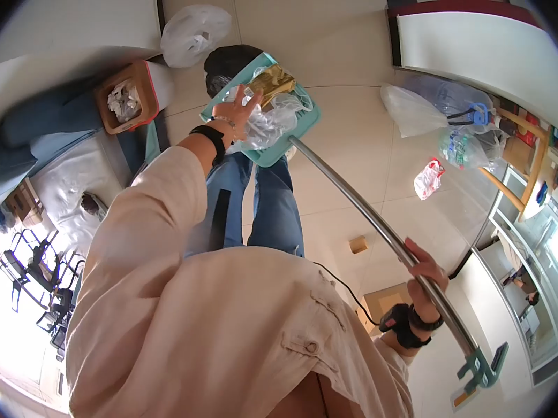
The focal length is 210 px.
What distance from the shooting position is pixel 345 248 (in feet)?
6.840

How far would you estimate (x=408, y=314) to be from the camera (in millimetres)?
275

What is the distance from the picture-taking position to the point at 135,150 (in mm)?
764

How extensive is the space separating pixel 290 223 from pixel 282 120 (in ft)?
1.029

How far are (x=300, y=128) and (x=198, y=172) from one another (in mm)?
396

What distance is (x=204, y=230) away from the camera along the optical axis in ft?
1.380

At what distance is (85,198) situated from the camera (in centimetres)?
64.0

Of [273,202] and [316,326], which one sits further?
[273,202]

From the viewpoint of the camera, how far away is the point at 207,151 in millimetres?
299

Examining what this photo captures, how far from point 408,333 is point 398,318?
37 millimetres

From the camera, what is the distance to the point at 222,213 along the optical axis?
480 millimetres

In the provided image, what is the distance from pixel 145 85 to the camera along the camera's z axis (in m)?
0.518

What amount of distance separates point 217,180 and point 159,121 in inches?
19.36

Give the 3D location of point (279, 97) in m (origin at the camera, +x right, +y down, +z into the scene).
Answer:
(0.004, -0.312, 0.542)

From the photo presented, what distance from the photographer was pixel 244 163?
2.963 ft

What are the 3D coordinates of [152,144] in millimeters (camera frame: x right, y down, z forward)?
(-544, -287, 777)

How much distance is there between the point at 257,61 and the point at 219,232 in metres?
0.460

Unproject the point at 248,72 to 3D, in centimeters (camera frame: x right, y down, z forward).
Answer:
(-7.9, -37.3, 49.1)

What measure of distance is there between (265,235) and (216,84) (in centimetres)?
55.5
